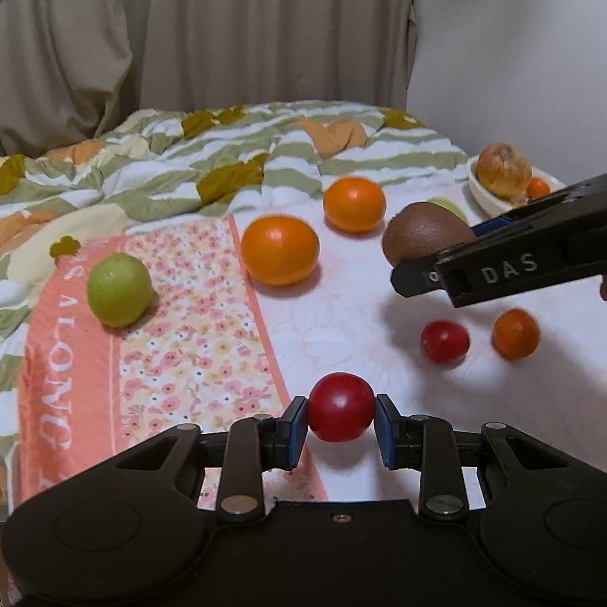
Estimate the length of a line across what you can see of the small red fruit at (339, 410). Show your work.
Physical span: about 3.0 cm
Edges: (339, 442), (341, 372)
Span in the image = sqrt((341 - 339)^2 + (442 - 372)^2) = 70 px
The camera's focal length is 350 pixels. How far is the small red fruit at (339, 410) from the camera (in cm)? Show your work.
Depth = focal length * physical span / span in the image = 350 * 3.0 / 70 = 15.0 cm
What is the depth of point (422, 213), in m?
0.190
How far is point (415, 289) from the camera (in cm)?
16.6
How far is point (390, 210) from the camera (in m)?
0.345
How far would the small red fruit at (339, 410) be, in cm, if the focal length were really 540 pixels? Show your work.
Depth = focal length * physical span / span in the image = 540 * 3.0 / 70 = 23.1 cm
